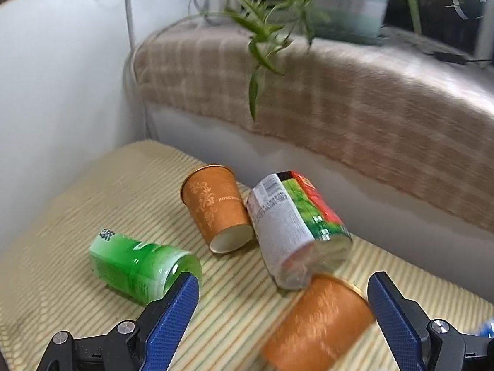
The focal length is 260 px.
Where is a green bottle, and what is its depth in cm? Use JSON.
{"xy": [142, 270], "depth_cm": 19.2}
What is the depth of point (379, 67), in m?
0.215
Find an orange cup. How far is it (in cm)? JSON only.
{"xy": [330, 315], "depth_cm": 17.7}
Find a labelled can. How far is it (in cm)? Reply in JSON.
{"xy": [303, 238], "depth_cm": 20.3}
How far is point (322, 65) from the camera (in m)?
0.242
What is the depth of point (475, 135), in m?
0.190
